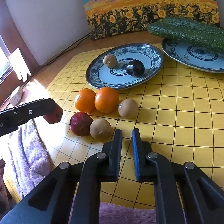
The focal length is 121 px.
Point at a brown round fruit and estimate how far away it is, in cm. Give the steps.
Position in the image: (100, 128)
Edges: (92, 121), (107, 137)
Apparent size = √((107 − 92)² + (137 − 121)²) = 22 px
Physical size ≈ 2.4 cm
Distance = focal length × physical size ÷ apparent size = 121 × 2.4 ÷ 22 = 13.2 cm
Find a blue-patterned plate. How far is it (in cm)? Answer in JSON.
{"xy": [92, 75], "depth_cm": 21.9}
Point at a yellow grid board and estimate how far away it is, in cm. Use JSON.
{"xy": [195, 126], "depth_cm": 12.0}
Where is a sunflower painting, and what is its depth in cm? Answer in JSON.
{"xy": [147, 1], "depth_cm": 29.5}
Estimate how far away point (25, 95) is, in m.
0.303
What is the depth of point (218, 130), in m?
0.108
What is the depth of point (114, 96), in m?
0.150
